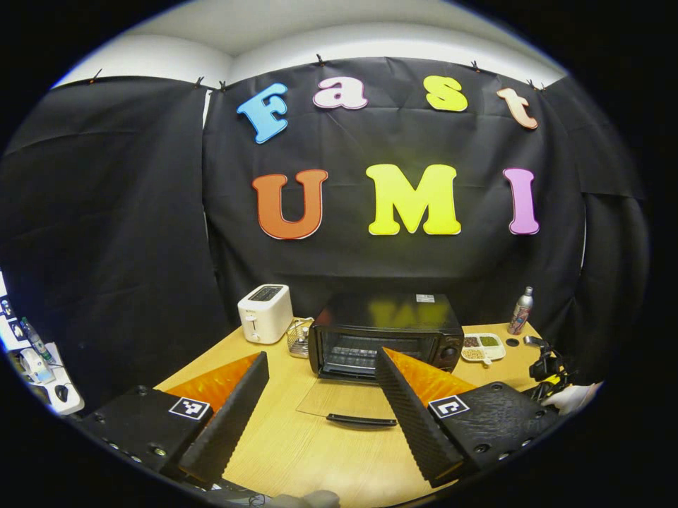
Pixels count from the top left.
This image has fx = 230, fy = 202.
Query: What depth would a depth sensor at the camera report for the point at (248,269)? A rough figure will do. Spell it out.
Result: Eight hundred fifty-three millimetres.
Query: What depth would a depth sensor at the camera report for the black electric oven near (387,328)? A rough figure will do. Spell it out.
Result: Four hundred millimetres.
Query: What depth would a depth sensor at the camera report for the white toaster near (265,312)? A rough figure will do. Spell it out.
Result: Five hundred seventy-three millimetres.
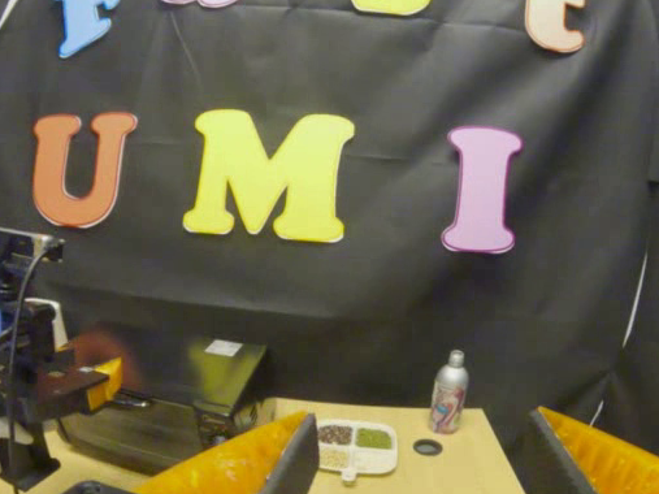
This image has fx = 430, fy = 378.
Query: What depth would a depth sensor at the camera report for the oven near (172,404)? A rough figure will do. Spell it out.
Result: Four hundred ninety-seven millimetres.
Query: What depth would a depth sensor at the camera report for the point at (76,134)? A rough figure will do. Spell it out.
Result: Eight hundred ten millimetres.
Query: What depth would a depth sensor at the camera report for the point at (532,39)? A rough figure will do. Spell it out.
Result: Eight hundred thirty-nine millimetres.
